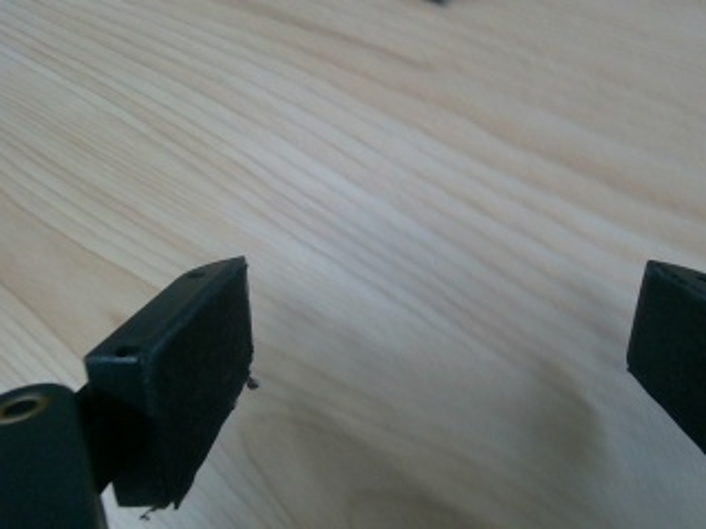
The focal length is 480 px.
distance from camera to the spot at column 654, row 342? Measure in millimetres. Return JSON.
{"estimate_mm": 83}

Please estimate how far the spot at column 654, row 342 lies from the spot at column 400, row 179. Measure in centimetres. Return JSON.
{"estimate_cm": 8.8}

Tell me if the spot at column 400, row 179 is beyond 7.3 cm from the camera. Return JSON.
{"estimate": true}

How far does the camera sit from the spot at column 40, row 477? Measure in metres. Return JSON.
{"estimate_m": 0.052}

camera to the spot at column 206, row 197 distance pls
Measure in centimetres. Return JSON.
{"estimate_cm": 15.4}

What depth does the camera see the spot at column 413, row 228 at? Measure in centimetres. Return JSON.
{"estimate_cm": 14.1}

